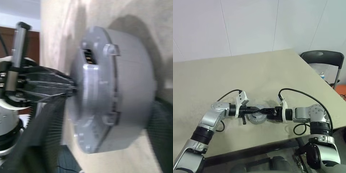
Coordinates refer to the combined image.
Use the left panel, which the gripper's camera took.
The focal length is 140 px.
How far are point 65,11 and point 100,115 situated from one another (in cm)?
23.2

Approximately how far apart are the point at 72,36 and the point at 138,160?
0.19 meters

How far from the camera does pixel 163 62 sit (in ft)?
0.28

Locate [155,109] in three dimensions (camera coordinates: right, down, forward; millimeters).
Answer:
(38, 12, 77)

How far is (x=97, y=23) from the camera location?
0.15 metres

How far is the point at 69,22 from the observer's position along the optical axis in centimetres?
23.8

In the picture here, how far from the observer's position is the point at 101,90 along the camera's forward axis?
0.279 feet

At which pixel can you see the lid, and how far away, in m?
(91, 108), 0.093 m

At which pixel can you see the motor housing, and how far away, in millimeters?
[130,90], 75 millimeters

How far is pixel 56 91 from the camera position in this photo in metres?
0.11

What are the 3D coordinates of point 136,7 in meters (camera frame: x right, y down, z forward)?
(0.036, -0.058, 0.102)

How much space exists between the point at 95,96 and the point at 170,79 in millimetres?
45

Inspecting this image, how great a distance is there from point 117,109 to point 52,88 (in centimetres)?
6.0

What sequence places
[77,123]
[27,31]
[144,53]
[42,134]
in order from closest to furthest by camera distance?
[42,134] < [144,53] < [77,123] < [27,31]

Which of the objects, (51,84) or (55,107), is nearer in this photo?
(55,107)

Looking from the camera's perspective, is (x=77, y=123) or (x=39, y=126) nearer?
(x=39, y=126)

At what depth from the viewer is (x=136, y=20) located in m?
0.10

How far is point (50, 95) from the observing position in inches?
4.53

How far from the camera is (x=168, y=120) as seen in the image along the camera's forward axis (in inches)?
2.71
